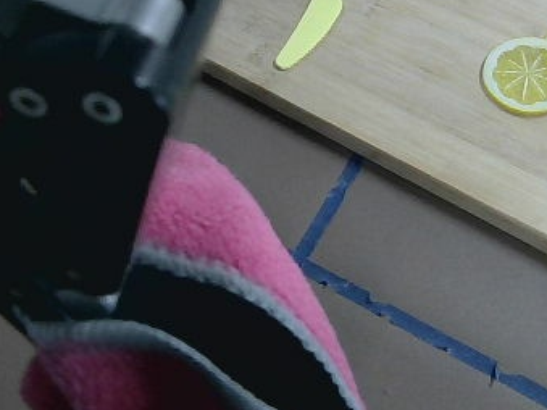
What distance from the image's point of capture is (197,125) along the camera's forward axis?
49.4cm

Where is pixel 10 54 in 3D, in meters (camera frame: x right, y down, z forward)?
(-0.040, -0.023, 0.111)

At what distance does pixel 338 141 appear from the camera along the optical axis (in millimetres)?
485

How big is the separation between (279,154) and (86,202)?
354mm

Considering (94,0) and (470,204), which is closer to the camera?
(94,0)

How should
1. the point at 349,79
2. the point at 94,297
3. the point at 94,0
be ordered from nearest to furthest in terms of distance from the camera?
the point at 94,0 → the point at 94,297 → the point at 349,79

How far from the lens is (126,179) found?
0.411 feet

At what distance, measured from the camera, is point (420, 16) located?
0.520 meters

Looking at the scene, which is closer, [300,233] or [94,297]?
[94,297]

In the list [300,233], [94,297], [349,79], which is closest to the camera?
[94,297]

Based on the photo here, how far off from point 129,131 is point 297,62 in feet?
1.299

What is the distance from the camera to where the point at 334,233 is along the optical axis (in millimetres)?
458

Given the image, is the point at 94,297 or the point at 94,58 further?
the point at 94,297

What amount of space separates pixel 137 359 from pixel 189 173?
45 mm

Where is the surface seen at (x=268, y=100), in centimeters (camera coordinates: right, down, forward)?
(-0.3, -7.0, 49.5)

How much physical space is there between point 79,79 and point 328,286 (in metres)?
0.343

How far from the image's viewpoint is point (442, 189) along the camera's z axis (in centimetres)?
46.2

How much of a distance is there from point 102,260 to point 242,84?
36.2 centimetres

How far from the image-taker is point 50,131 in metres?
0.121

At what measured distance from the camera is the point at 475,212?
18.12 inches

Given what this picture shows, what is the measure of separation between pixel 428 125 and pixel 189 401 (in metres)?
0.347

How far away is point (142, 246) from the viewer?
171mm

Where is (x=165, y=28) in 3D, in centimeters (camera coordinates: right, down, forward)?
(-1.6, -2.6, 10.9)
